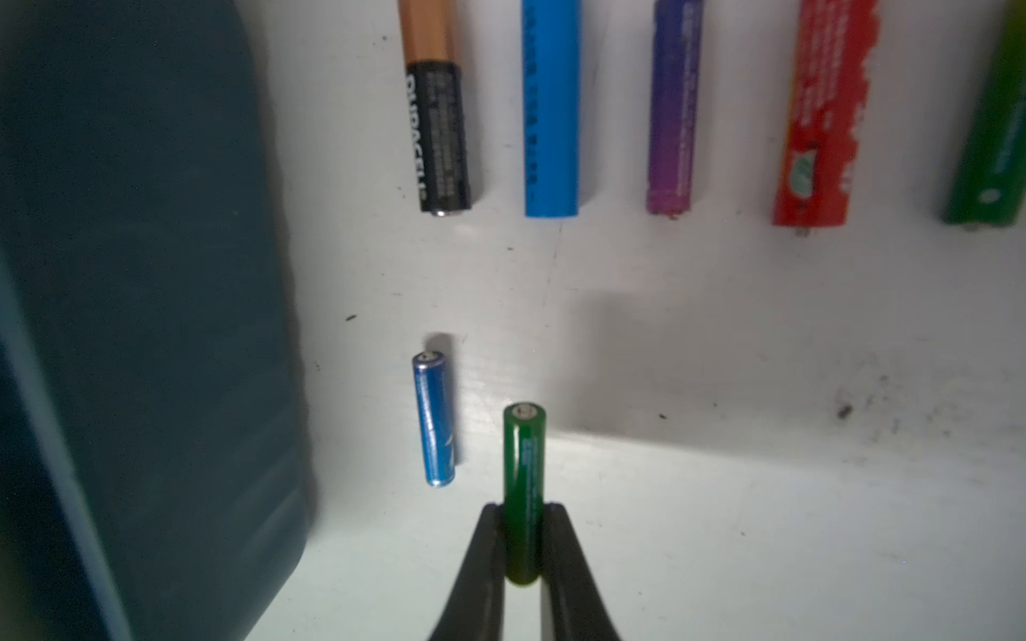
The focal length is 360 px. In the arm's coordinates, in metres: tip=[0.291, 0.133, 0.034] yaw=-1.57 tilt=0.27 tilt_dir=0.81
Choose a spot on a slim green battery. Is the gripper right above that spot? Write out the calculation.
Slim green battery: pixel (523, 461)
Going straight down, the gripper lands at: (515, 525)
Error right in the image ≈ 0.003 m
Error up in the image ≈ 0.023 m
Image right, in the arm's axes = (cos(yaw), sin(yaw)) = (cos(-1.57), sin(-1.57)) = (0.001, -1.000)
Image up, in the arm's axes = (-sin(yaw), cos(yaw)) = (1.000, 0.001)
Move = error right × image right + error up × image up = 0.003 × (0.001, -1.000) + 0.023 × (1.000, 0.001) = (0.023, -0.003) m
Goal = tip + move = (0.291, 0.133) + (0.023, -0.003) = (0.314, 0.130) m
Length of the move = √(0.023² + (-0.003)²) = 0.023 m
Lined up (within 0.02 m)? 0.023 ≥ 0.02, so no
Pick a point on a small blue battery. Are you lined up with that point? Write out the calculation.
Small blue battery: pixel (435, 422)
Going straight down, the gripper lands at: (515, 525)
Error right in the image ≈ -0.030 m
Error up in the image ≈ 0.013 m
Image right, in the arm's axes = (cos(yaw), sin(yaw)) = (cos(-1.57), sin(-1.57)) = (0.001, -1.000)
Image up, in the arm's axes = (-sin(yaw), cos(yaw)) = (1.000, 0.001)
Move = error right × image right + error up × image up = -0.030 × (0.001, -1.000) + 0.013 × (1.000, 0.001) = (0.013, 0.030) m
Goal = tip + move = (0.291, 0.133) + (0.013, 0.030) = (0.304, 0.163) m
Length of the move = √(0.013² + 0.030²) = 0.033 m
Lined up (within 0.02 m)? 0.033 ≥ 0.02, so no
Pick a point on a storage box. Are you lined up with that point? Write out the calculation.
Storage box: pixel (139, 277)
Going straight down, the gripper lands at: (515, 525)
Error right in the image ≈ -0.077 m
Error up in the image ≈ 0.061 m
Image right, in the arm's axes = (cos(yaw), sin(yaw)) = (cos(-1.57), sin(-1.57)) = (0.001, -1.000)
Image up, in the arm's axes = (-sin(yaw), cos(yaw)) = (1.000, 0.001)
Move = error right × image right + error up × image up = -0.077 × (0.001, -1.000) + 0.061 × (1.000, 0.001) = (0.061, 0.077) m
Goal = tip + move = (0.291, 0.133) + (0.061, 0.077) = (0.352, 0.210) m
Length of the move = √(0.061² + 0.077²) = 0.098 m
Lined up (within 0.02 m)? 0.098 ≥ 0.02, so no
